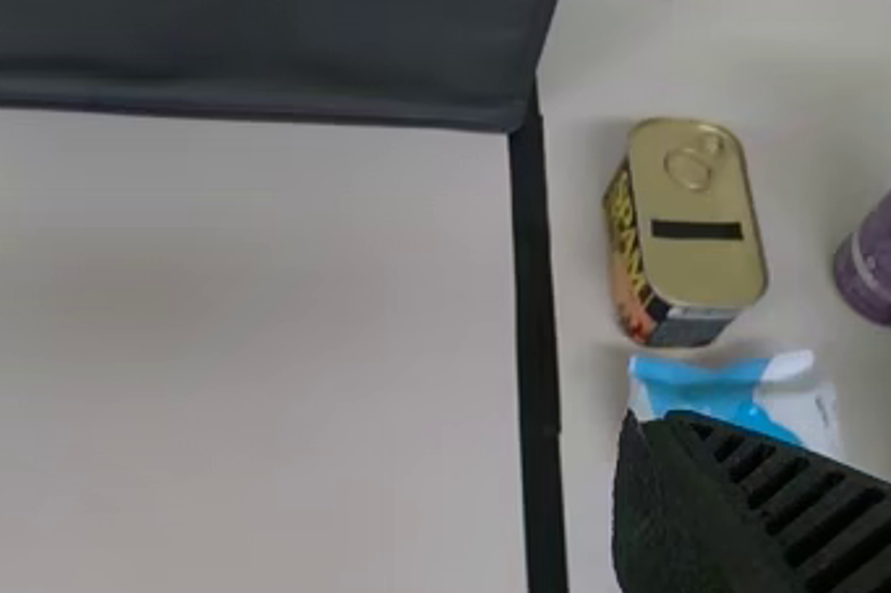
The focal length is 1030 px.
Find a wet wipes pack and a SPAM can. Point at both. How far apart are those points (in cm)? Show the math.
Wet wipes pack: at (779, 398), depth ~ 45.0 cm
SPAM can: at (685, 241), depth ~ 46.1 cm
Offset across the image ~ 8.0 cm
Depth offset = 46.1 - 45.0 = 1.1 cm
Total distance = sqrt(offset across the image**2 + depth offset**2) = sqrt(8.0**2 + 1.1**2) = 8.1 cm
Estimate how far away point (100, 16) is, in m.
0.477
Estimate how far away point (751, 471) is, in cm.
10.2
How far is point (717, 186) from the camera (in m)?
0.474
